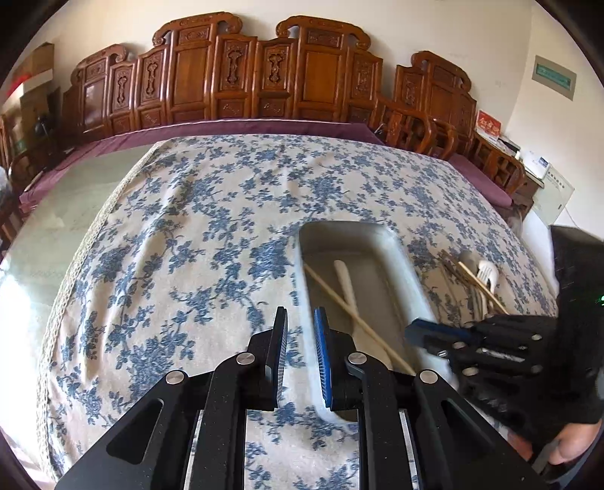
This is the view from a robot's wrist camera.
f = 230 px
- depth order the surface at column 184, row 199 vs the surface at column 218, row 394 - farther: surface at column 184, row 199
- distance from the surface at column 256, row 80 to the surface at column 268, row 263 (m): 1.16
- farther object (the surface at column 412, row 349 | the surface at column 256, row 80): surface at column 256, row 80
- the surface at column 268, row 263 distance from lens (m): 0.28
